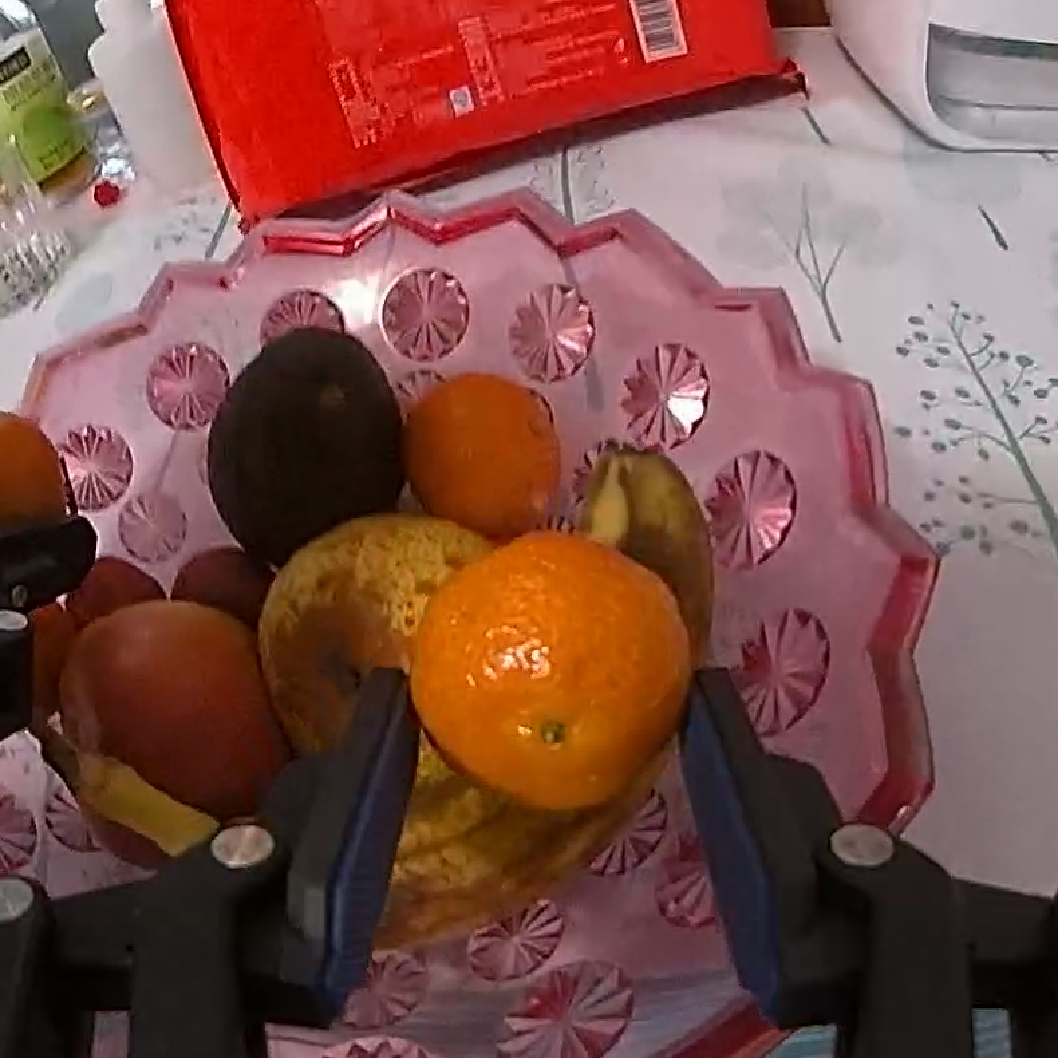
I'm about to grab the bright orange near column 555, row 656. How wide is it (millimetres)? Roughly is fine. Number only.
39

